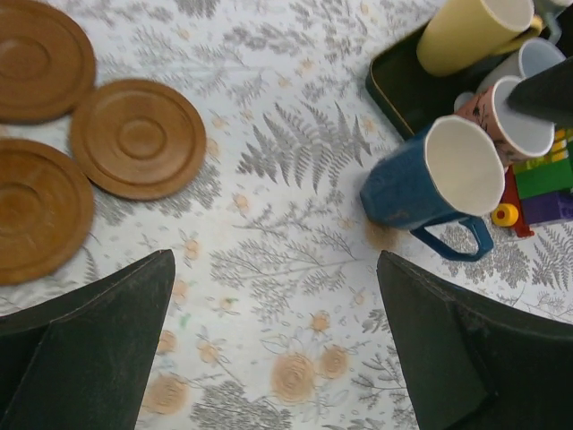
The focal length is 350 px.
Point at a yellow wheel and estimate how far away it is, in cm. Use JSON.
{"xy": [506, 214], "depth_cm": 41.3}
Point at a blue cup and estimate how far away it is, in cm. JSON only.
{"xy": [446, 160], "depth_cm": 29.9}
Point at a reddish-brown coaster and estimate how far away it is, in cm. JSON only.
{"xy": [138, 138], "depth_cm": 29.8}
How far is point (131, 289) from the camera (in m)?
0.11
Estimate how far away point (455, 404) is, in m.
0.09
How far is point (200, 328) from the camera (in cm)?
28.9
